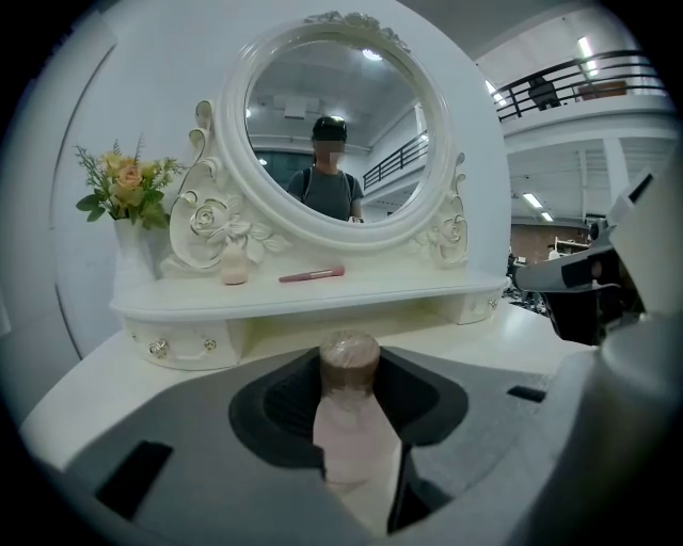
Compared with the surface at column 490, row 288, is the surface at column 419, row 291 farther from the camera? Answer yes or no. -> no
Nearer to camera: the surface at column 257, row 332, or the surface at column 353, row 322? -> the surface at column 257, row 332
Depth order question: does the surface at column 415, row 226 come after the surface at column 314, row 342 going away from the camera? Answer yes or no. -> yes
